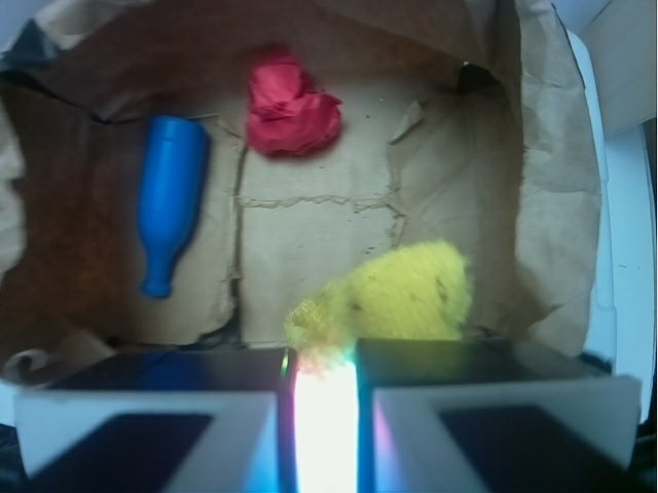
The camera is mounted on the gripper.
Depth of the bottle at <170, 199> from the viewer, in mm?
It's about 208 millimetres away.
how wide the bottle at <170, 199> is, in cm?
3.6 centimetres, roughly.
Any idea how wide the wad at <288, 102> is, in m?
Looks like 0.051 metres.
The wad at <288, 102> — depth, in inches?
Its depth is about 6.9 inches.
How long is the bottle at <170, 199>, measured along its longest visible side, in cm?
11.5 centimetres end to end.
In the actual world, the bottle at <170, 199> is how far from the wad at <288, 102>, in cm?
It comes to 9.4 centimetres.
